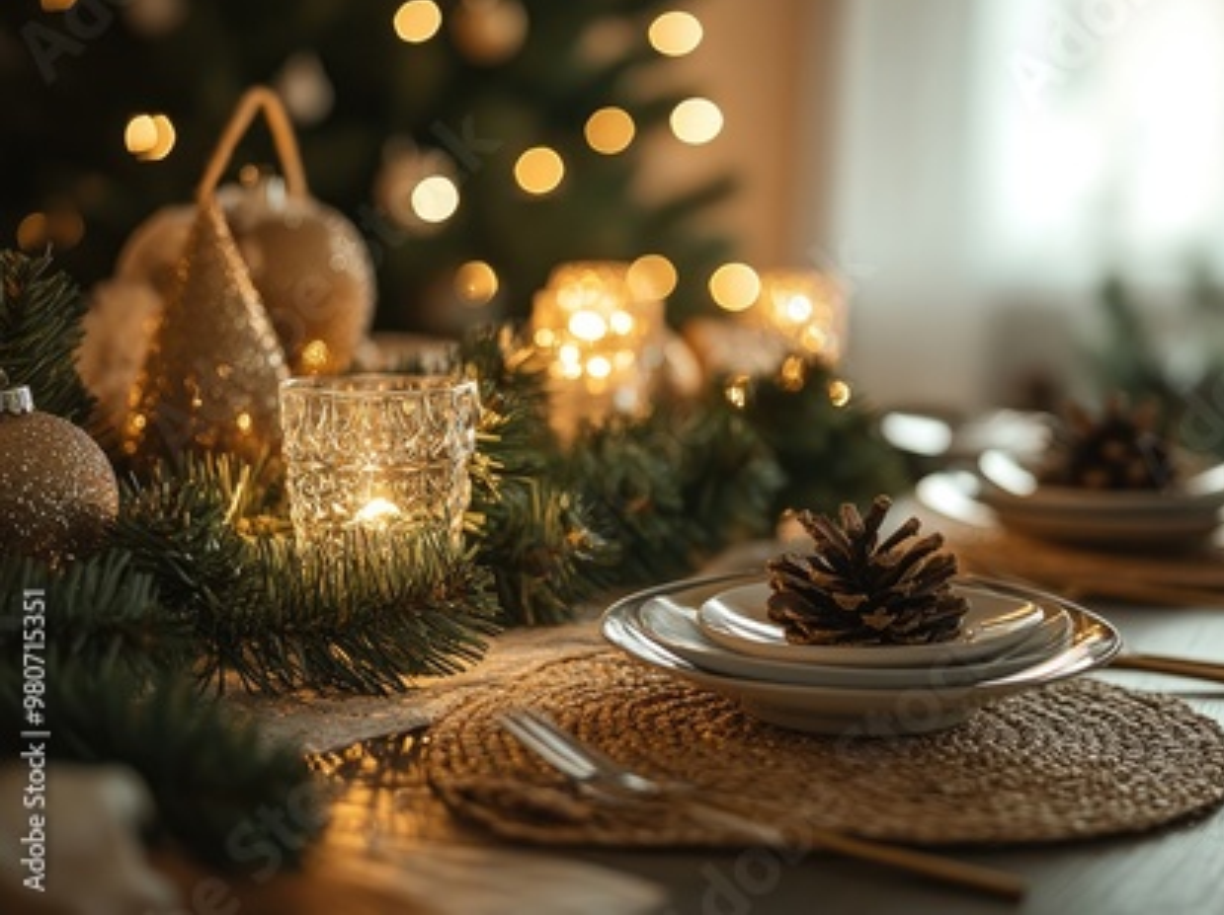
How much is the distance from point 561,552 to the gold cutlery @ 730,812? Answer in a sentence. The segment joining point 561,552 and the gold cutlery @ 730,812 has a length of 0.33 meters.
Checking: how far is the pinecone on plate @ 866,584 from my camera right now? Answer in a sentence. The picture puts the pinecone on plate @ 866,584 at a depth of 1.27 meters.
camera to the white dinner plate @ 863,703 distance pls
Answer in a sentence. The camera sees the white dinner plate @ 863,703 at a depth of 1.23 meters.
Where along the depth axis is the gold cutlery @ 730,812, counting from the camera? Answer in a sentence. Seen from the camera, the gold cutlery @ 730,812 lies at a depth of 1.16 meters.
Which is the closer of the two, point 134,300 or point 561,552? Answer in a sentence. Comparing point 134,300 and point 561,552, the smaller distance from the camera belongs to point 561,552.
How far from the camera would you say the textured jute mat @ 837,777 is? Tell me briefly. The textured jute mat @ 837,777 sits 1.21 meters from the camera.
